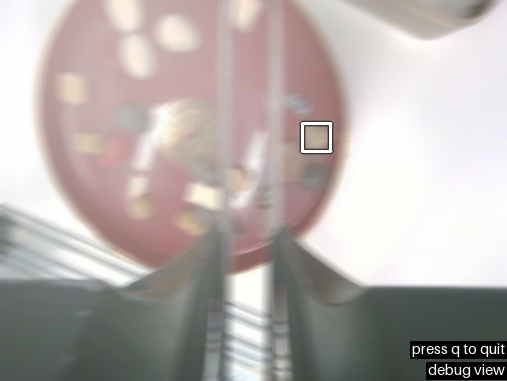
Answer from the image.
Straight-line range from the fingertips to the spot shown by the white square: 16.6 centimeters.
